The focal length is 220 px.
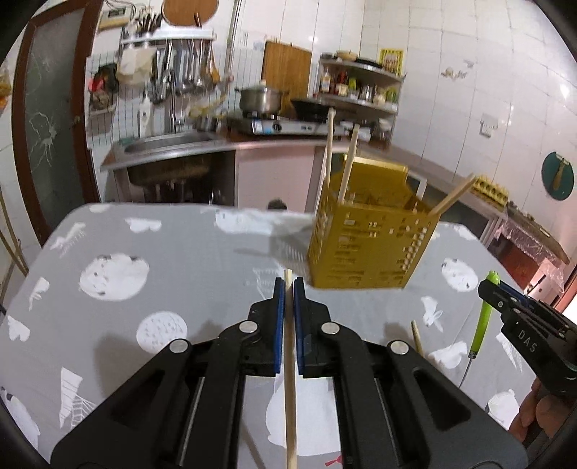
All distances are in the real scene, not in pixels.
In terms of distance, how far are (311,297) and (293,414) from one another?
19.9cm

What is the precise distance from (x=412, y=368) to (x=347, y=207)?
193 millimetres

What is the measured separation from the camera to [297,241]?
1.220 feet

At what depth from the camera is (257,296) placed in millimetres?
268

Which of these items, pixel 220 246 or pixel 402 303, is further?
pixel 220 246

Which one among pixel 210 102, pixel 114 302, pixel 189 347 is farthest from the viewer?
pixel 210 102

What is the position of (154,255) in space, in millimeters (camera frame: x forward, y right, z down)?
(293, -203, 39)

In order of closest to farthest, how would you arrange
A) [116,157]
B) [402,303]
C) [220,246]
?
1. [402,303]
2. [220,246]
3. [116,157]

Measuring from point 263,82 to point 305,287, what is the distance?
1.250 meters

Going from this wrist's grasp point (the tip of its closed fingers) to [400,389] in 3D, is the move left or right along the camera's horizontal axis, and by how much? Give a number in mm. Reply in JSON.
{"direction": "right", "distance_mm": 32}

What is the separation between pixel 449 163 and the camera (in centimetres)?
139.3

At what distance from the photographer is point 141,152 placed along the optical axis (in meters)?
0.763

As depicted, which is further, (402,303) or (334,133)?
(334,133)

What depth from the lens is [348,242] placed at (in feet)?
0.841

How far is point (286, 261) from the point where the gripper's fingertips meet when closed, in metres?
0.199

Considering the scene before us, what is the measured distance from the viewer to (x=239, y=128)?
3.716ft

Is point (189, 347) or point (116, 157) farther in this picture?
point (116, 157)

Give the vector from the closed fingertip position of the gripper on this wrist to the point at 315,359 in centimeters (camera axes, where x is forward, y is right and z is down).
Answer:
(-6.7, 0.9, 0.8)

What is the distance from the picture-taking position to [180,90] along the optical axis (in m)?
1.000

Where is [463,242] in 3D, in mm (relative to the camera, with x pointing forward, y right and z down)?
(454, 461, 32)

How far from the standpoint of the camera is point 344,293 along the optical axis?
0.292 m

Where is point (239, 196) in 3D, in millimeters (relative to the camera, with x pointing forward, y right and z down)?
(1153, -257, -179)

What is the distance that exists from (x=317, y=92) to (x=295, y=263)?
72.65 inches

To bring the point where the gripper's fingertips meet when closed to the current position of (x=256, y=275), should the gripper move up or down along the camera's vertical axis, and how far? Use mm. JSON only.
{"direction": "down", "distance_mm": 27}

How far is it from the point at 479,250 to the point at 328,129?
20.93 inches

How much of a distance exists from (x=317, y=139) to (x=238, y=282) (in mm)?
1163

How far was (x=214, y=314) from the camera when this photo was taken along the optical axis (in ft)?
0.773
